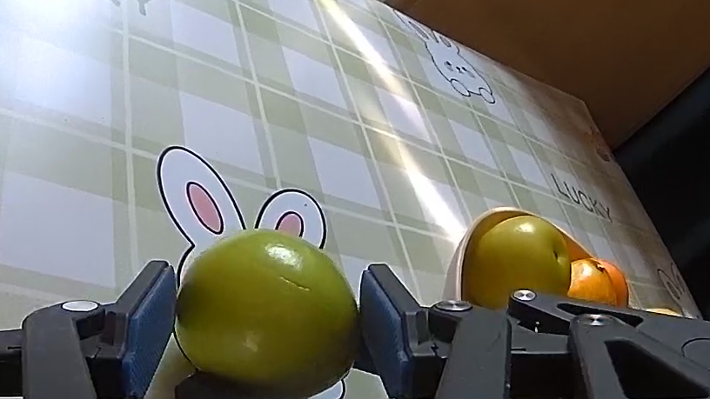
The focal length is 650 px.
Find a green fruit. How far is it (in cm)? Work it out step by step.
Pixel: (265, 307)
Edge pixels: (246, 390), (293, 237)
Span in pixels = sqrt((293 - 246)^2 + (390 - 237)^2) = 160 px
Actual span: about 3.6 cm
Distance = focal length * actual span / span in pixels = 650 * 3.6 / 160 = 14.6 cm
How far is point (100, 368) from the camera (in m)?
0.093
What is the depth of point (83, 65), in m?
0.225
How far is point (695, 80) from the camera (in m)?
0.618
